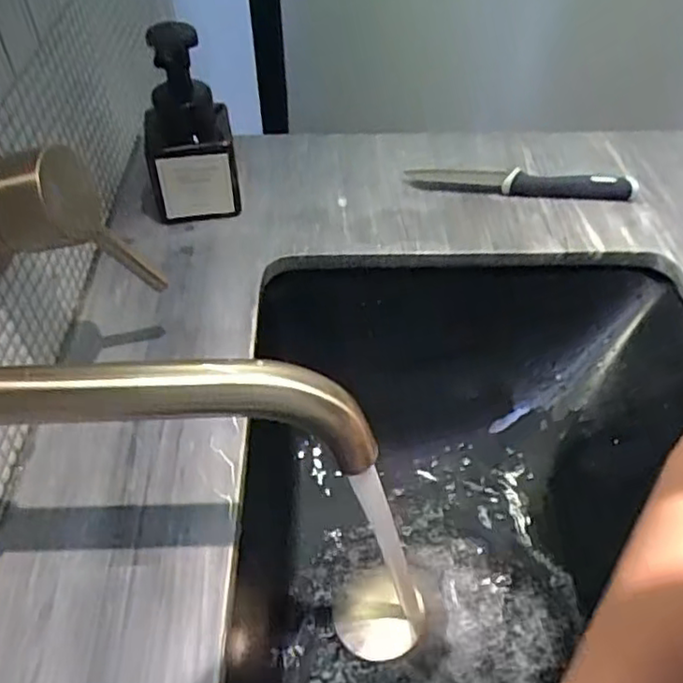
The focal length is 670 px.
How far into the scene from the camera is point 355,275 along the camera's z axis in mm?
527

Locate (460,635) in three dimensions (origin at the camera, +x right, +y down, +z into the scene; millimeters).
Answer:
(82, 203, 459)

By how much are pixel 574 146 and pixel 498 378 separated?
0.264 m

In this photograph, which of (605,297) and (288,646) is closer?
(288,646)

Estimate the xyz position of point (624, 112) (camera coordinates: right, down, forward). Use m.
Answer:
(0.427, -0.345, 1.004)

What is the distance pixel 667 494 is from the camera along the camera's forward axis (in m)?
0.310

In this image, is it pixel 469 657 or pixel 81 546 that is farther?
pixel 469 657

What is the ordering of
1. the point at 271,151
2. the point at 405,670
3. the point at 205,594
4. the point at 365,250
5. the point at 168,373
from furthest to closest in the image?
the point at 271,151 → the point at 365,250 → the point at 405,670 → the point at 205,594 → the point at 168,373

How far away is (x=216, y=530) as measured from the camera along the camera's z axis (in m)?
0.359

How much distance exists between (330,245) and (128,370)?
0.290 metres

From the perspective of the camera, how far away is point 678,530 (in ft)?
0.991

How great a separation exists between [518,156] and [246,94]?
0.295 metres

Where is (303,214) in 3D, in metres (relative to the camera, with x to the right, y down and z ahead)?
(-0.031, -0.104, 0.546)

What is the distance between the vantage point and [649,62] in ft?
3.128

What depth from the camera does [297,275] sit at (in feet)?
1.721

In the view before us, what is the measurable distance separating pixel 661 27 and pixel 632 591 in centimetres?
87.7

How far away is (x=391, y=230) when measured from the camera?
1.748ft

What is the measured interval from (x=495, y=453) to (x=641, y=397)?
119mm

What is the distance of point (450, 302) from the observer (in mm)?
538

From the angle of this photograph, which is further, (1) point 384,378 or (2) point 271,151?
(2) point 271,151

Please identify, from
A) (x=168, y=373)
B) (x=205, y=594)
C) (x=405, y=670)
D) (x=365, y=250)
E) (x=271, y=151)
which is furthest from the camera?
(x=271, y=151)

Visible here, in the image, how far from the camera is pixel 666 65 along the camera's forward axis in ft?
3.190

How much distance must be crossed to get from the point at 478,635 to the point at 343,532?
12.2 centimetres
